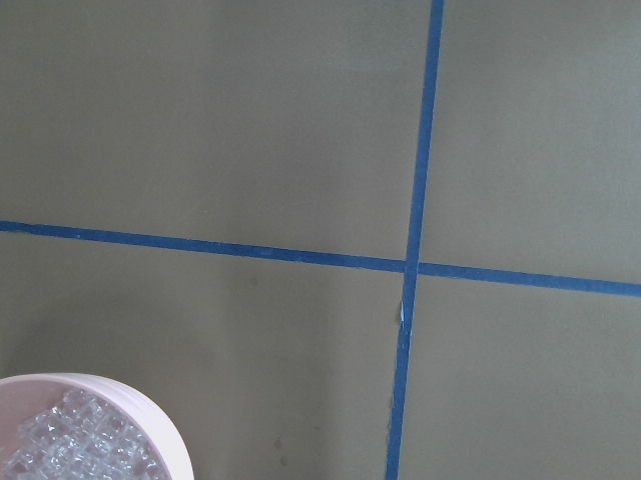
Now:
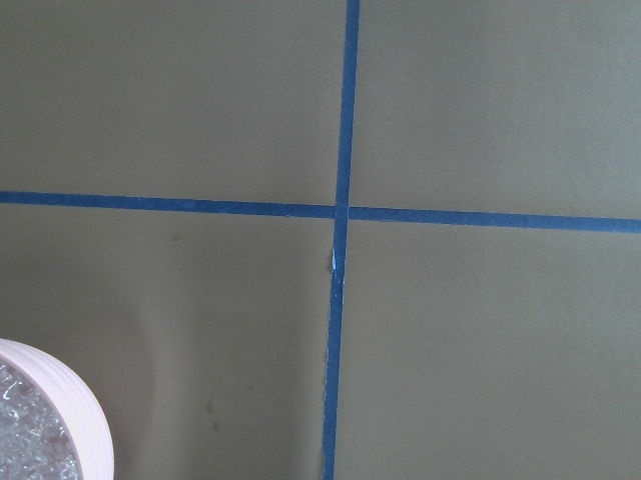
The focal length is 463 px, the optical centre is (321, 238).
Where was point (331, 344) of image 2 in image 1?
[396, 391]
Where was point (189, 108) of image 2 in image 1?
[270, 161]
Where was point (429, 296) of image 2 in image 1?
[492, 352]
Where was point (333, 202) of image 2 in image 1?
[403, 257]
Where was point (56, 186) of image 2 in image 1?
[142, 228]
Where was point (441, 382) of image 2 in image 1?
[500, 433]
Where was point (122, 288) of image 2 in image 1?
[201, 327]
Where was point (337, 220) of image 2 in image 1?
[406, 274]
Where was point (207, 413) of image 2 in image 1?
[277, 449]
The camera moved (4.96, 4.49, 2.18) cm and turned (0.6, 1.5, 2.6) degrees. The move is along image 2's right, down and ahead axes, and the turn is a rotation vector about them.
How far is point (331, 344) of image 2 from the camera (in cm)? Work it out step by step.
Match in image 1: (396, 391)
Lens distortion: small
With the camera's turn undone = (396, 391) rotated by (-0.6, -1.5, -2.6) degrees = (391, 392)
Parallax in x = 391 - 331 = 60 px
Pixels from centre = 391 - 321 = 70 px
Depth = (focal length * move right - pixels from centre * move ahead) / parallax = (463 * 4.96 - 70 * 2.18) / 60 = (2296.48 - 152.6) / 60 = 2143.88 / 60 = 35.7 cm
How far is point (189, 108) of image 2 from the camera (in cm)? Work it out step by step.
Match in image 1: (270, 161)
Lens distortion: small
With the camera's turn undone = (270, 161) rotated by (-0.6, -1.5, -2.6) degrees = (254, 168)
Parallax in x = 254 - 189 = 65 px
Pixels from centre = 254 - 321 = -67 px
Depth = (focal length * move right - pixels from centre * move ahead) / parallax = (463 * 4.96 - (-67) * 2.18) / 65 = (2296.48 - (-146.06)) / 65 = 2442.54 / 65 = 37.6 cm
